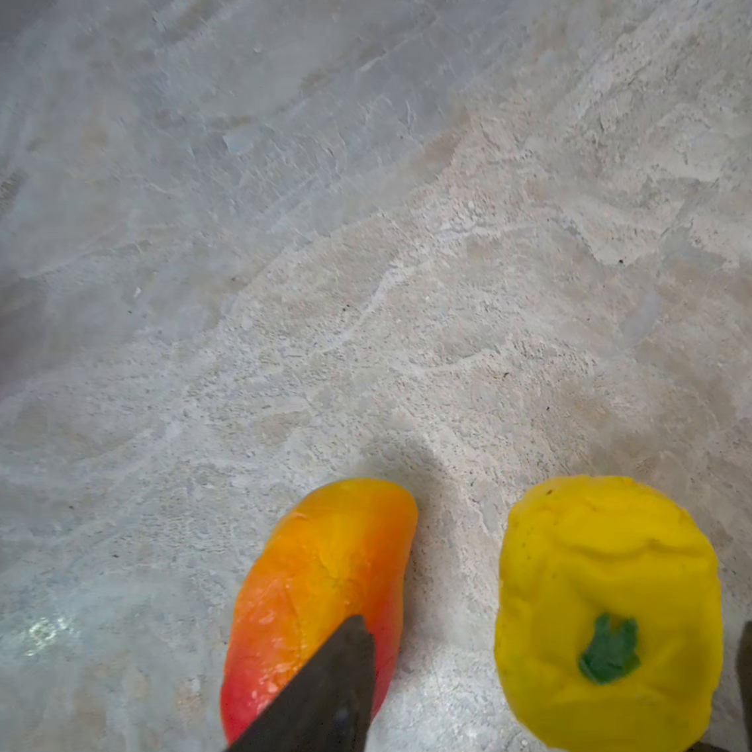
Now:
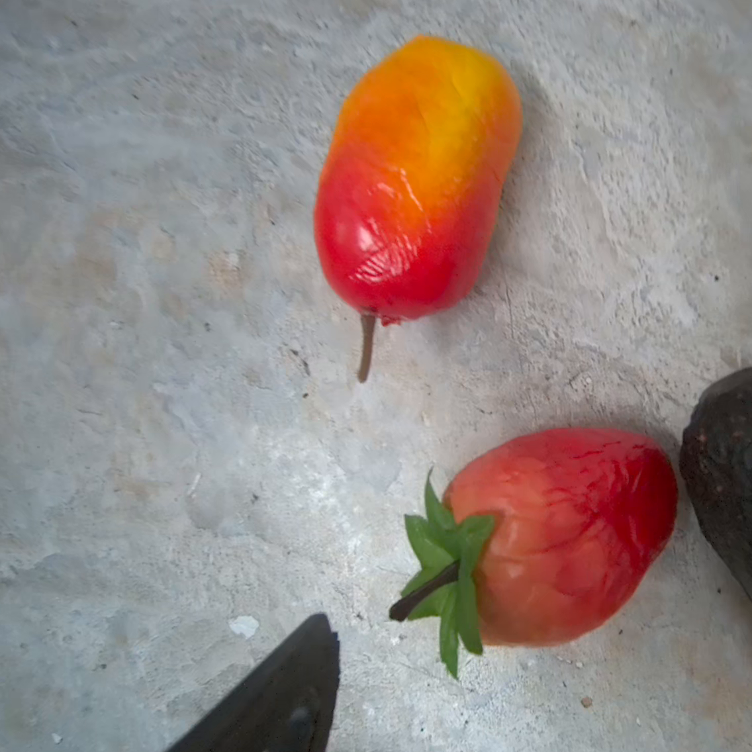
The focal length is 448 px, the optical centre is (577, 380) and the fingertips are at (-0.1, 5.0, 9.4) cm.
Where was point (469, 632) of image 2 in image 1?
out of view
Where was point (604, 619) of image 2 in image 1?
out of view
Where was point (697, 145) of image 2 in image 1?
[585, 471]
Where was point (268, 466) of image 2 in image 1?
out of view
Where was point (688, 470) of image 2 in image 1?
out of view
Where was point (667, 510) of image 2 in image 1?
out of view
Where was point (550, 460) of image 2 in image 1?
out of view
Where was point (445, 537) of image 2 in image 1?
out of view
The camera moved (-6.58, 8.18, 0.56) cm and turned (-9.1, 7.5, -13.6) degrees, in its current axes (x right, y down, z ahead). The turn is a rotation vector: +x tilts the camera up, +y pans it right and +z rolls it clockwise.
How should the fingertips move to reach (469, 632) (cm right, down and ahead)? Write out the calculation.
Same point in image 1: out of view, so can't triangulate
Estimated depth ≈ 10.3 cm
Right of the camera ≈ -2.5 cm
Down from the camera ≈ 5.4 cm
From the fingertips = (right, down, depth) - fingertips = (-2.5, 5.4, 10.3) - (-0.1, 5.0, 9.4) = (-2.4, 0.4, 0.9) cm
Is that point where the fingertips would close? maybe
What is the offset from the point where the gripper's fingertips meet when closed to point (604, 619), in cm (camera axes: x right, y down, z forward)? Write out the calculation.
Same point in image 1: out of view, so can't triangulate
Estimated depth ≈ 11.8 cm
Right of the camera ≈ 0.7 cm
Down from the camera ≈ 5.9 cm
From the fingertips = (right, down, depth) - fingertips = (0.7, 5.9, 11.8) - (-0.1, 5.0, 9.4) = (0.8, 0.9, 2.4) cm
Is that point where the fingertips would close? no
